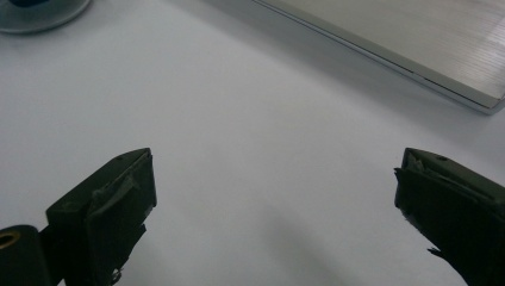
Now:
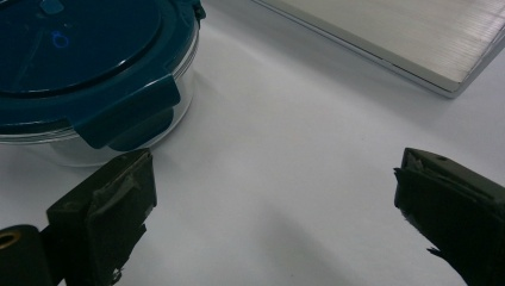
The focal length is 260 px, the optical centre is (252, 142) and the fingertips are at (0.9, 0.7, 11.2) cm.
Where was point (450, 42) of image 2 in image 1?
[487, 55]
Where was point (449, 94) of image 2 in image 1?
[487, 111]
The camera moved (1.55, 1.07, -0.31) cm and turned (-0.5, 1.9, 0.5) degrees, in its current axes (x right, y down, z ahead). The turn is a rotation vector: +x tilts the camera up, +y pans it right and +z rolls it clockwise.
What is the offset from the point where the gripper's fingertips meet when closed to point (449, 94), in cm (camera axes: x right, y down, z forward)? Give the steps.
Match in image 1: (487, 111)
Lens distortion: small
Without the rotation = (487, 111) rotated by (0.5, -1.9, -0.5) degrees = (472, 108)
Shift in x = 472 - 449 = 23 px
Pixels from centre = 472 - 252 = 220 px
Depth = (focal length * move right - pixels from centre * move ahead) / shift = (260 * 1.55 - 220 * (-0.31)) / 23 = (403 - (-68.2)) / 23 = 471.2 / 23 = 20.5 cm
Right of the camera ≈ 15.8 cm
Down from the camera ≈ -3.8 cm
Offset = (right, down, depth) - fingertips = (15.8, -3.8, 20.5) - (0.9, 0.7, 11.2) = (14.9, -4.5, 9.3) cm
Between the fingers? no
